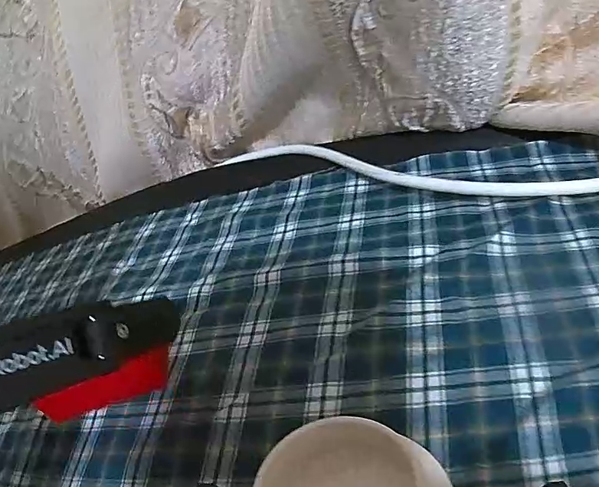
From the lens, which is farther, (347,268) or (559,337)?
(347,268)

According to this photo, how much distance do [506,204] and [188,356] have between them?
0.580 ft

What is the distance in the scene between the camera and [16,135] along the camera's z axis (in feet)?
1.17

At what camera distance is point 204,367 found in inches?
7.94

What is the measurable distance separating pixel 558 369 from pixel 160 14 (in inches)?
12.18

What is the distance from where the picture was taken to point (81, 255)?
34.4cm

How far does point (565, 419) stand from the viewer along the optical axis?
129mm

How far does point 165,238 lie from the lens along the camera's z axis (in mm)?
313

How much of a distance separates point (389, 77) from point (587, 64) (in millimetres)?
123

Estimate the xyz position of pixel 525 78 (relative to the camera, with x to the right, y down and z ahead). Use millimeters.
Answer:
(125, -104, 246)

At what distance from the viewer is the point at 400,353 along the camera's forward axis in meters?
0.17

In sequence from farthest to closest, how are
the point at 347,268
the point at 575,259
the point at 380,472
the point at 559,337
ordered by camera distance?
the point at 347,268 > the point at 575,259 > the point at 559,337 > the point at 380,472

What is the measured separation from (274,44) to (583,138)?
0.653 ft

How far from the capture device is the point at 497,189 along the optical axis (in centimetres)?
22.6

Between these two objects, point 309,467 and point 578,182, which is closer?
point 309,467

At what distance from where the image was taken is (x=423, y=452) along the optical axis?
0.13 metres

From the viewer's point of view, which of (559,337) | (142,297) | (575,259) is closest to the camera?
(559,337)

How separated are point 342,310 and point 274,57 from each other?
16.8 centimetres

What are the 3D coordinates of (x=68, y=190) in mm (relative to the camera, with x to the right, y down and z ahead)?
(-215, -60, 404)

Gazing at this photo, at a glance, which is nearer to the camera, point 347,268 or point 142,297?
point 347,268

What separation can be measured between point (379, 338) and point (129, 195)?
0.956 feet

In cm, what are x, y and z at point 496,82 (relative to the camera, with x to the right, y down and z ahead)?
(10.5, -9.7, 24.2)

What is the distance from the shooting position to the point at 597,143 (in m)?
0.26
